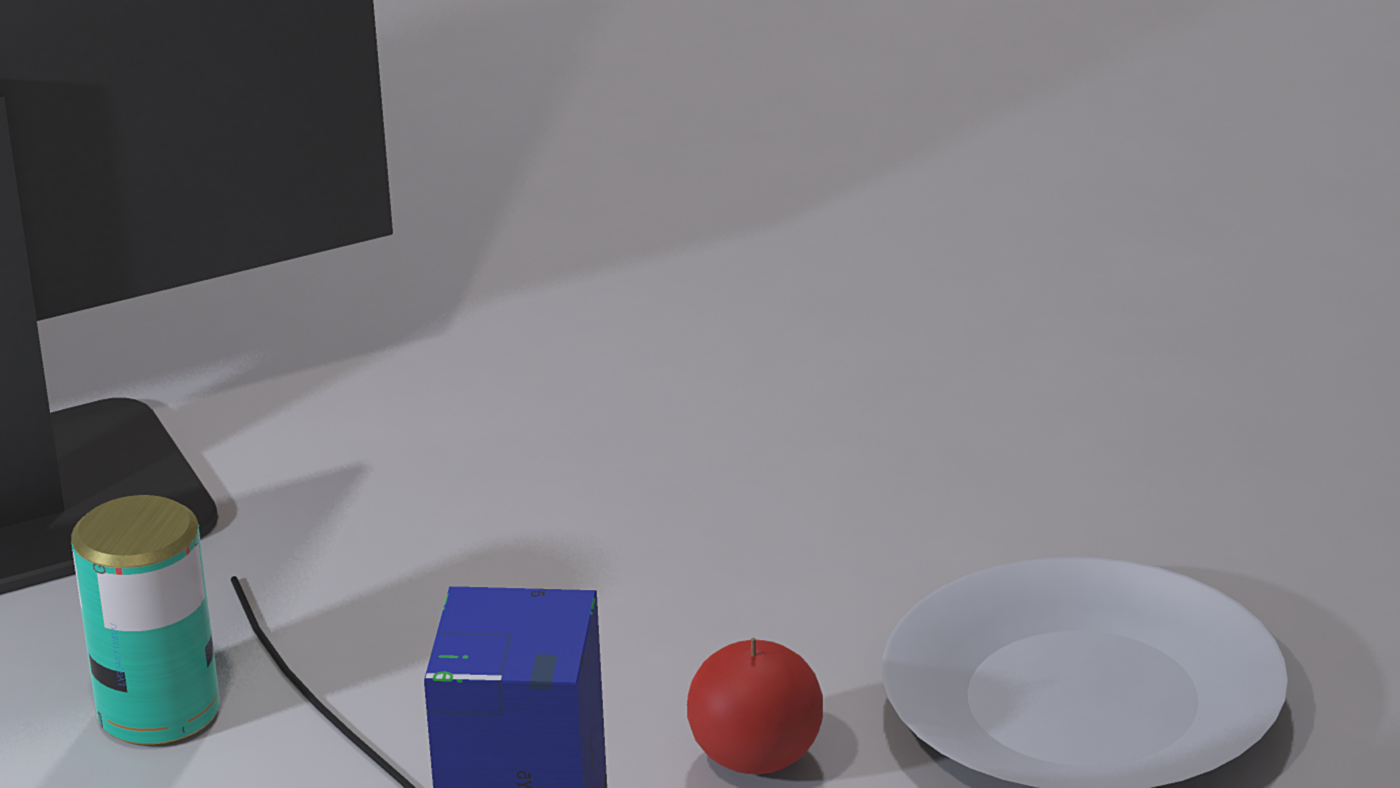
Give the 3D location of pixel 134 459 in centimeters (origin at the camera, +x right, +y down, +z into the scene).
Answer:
(-34.0, 3.9, 209.0)

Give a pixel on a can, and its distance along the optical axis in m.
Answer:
(146, 619), 1.813 m

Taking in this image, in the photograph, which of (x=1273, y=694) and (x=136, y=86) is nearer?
(x=1273, y=694)

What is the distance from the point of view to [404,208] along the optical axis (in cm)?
237.9

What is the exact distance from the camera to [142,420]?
6.985ft

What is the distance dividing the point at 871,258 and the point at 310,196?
1.395ft

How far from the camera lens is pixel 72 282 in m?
2.006

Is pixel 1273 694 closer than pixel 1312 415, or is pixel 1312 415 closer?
pixel 1273 694

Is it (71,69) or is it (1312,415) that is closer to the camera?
(71,69)

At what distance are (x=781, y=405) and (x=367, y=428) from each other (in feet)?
0.835

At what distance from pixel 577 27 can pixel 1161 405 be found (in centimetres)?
68.1

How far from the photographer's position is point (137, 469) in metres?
2.081

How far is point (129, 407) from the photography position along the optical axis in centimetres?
214.3

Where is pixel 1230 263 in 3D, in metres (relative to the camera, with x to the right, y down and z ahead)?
(0.347, -0.085, 2.279)

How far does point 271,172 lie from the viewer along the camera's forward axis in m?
2.030

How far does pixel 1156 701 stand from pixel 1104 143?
26.24 inches

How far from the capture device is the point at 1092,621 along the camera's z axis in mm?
1922

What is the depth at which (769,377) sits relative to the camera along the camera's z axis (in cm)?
217.1
